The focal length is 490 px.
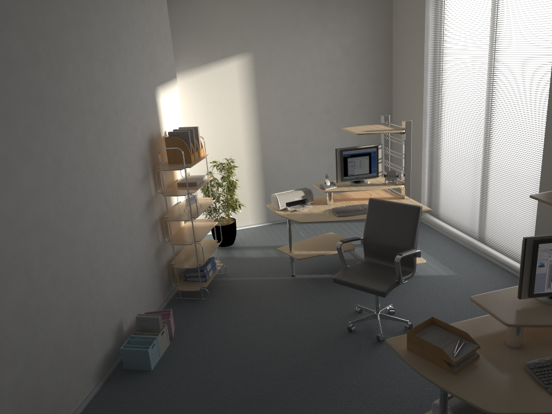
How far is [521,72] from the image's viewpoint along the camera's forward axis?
182 inches

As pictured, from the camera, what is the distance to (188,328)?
4.51m

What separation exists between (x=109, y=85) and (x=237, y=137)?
2634mm

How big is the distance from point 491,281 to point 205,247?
9.71ft

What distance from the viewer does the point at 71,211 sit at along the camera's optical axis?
3500 millimetres

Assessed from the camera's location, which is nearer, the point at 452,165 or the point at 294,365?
the point at 294,365

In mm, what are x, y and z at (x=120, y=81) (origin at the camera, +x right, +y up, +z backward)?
(-1314, 1063, -4170)

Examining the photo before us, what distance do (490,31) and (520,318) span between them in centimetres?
337

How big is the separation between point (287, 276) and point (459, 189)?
2.33m

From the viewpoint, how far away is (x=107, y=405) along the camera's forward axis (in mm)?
3594

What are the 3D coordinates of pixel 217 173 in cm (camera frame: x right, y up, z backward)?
(-78, 45, -656)

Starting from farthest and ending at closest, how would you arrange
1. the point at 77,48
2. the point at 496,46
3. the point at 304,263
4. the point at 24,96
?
the point at 304,263, the point at 496,46, the point at 77,48, the point at 24,96

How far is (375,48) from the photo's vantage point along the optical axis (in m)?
6.65

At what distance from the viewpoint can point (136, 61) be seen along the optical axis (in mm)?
4445

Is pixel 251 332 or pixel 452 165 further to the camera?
pixel 452 165

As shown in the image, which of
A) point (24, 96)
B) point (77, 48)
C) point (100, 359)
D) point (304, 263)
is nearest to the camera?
point (24, 96)

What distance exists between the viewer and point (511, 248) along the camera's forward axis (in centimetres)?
512

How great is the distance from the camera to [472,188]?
18.3ft

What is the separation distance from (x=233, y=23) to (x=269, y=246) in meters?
2.79

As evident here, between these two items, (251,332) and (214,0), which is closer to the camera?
(251,332)

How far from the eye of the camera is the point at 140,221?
4487mm

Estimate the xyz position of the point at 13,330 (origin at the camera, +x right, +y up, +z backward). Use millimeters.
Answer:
(-1566, -737, -2941)

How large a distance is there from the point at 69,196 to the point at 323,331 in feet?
7.72
